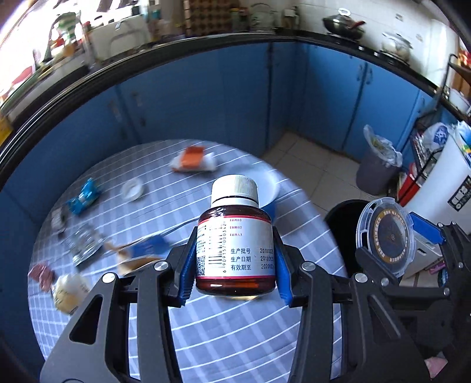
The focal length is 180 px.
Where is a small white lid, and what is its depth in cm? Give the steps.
Pixel: (231, 186)
Edges: (211, 191), (257, 190)
Apparent span = √((257 - 211)² + (191 - 190)²) = 46 px
Physical span ≈ 2.8 cm
Distance from the camera = focal length × physical span / apparent span = 180 × 2.8 / 46 = 11.0 cm
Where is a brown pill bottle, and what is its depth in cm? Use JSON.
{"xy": [234, 242], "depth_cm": 8.4}
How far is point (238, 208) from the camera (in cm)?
9.5
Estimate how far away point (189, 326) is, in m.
0.15
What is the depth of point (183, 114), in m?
0.51
